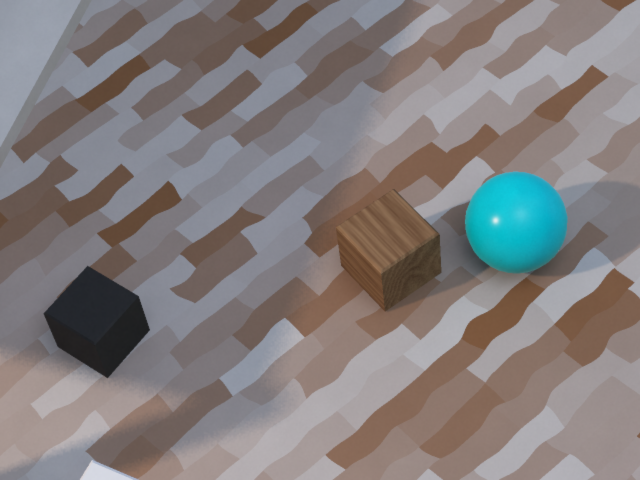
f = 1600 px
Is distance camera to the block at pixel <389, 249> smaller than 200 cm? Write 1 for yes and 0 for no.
1

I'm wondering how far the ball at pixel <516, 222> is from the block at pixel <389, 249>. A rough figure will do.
About 6 cm

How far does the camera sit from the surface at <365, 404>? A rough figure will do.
About 71 cm

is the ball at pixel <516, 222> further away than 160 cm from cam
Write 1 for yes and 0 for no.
0

